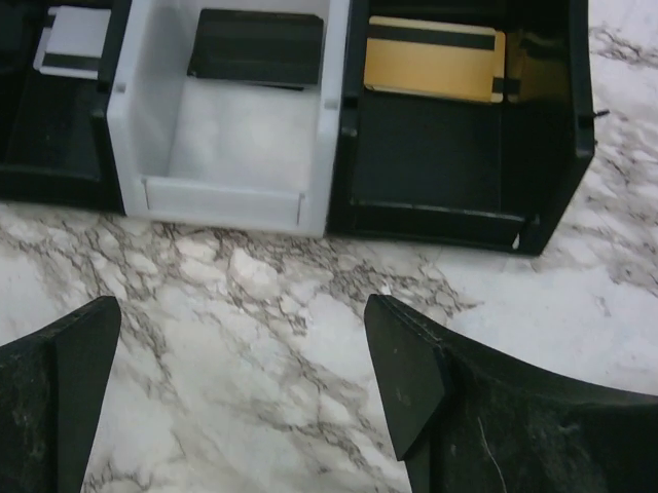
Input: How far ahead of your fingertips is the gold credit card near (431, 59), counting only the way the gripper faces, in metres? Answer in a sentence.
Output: Moving straight along its axis, the tool tip reaches the level of the gold credit card near (431, 59) after 0.208 metres.
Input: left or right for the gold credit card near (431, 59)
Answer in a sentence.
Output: The gold credit card near (431, 59) lies to the gripper's right.
